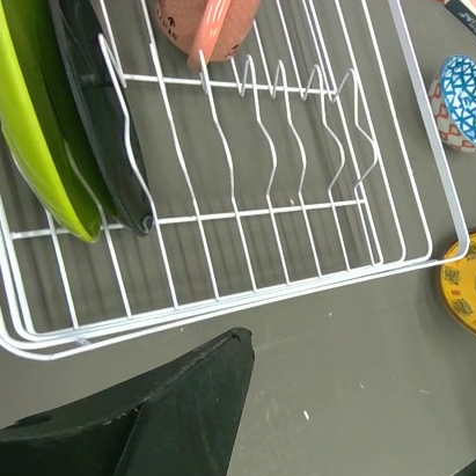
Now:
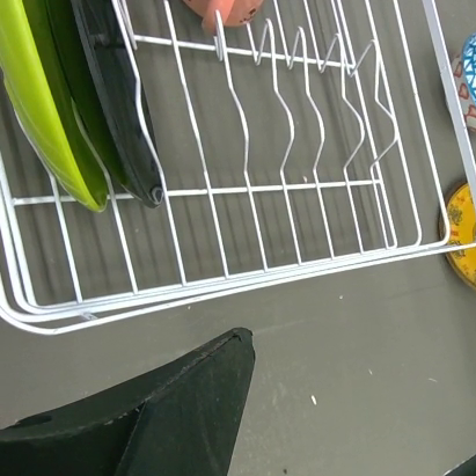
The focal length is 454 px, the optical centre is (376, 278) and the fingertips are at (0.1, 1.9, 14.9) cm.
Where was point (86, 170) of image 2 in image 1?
[78, 203]
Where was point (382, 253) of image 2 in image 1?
[369, 269]
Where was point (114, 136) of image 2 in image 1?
[102, 171]
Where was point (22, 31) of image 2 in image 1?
[17, 81]
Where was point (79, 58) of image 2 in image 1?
[69, 100]
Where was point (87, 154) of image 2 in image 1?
[80, 189]
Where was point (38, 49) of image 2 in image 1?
[31, 94]
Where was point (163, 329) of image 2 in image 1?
[157, 351]
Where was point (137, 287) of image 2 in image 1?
[131, 312]
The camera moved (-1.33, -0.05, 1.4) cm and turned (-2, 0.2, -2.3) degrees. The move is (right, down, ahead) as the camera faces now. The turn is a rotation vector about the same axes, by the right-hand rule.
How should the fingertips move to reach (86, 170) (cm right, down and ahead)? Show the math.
Same point in image 1: (78, 203)
Lens distortion: small
With the camera's turn undone = (78, 203) rotated by (2, -0.2, 2.3) degrees = (77, 174)
Disparity in x = 77 - 86 = -9 px, too small to triangulate
Depth ≈ 20.6 cm
Right of the camera ≈ -13.4 cm
Down from the camera ≈ -5.0 cm
Offset = (right, down, depth) - fingertips = (-13.4, -5.0, 20.6) - (0.1, 1.9, 14.9) = (-13.5, -6.9, 5.7) cm
Would closing now pinch that exact spot? no
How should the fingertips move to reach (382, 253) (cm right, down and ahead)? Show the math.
Same point in image 1: (369, 269)
Lens distortion: small
With the camera's turn undone = (369, 269) rotated by (2, -0.2, 2.3) degrees = (368, 253)
Disparity in x = 368 - 382 = -14 px
Pixels from centre = 368 - 376 = -8 px
Depth = (focal length · move right - pixels from centre · move ahead) / disparity = (454 · (-1.33) - (-8) · 1.4) / (-14) = (-603.82 - (-11.2)) / (-14) = -592.62 / (-14) = 42.3 cm
Right of the camera = (x - centre x) · depth / focal length = (382 - 376) · 42.3 / 454 = 0.6 cm
Down from the camera = (y - centre y) · depth / focal length = (253 - 278) · 42.3 / 454 = -2.3 cm
Offset = (right, down, depth) - fingertips = (0.6, -2.3, 42.3) - (0.1, 1.9, 14.9) = (0.5, -4.2, 27.4) cm
Would closing now pinch that exact spot? no
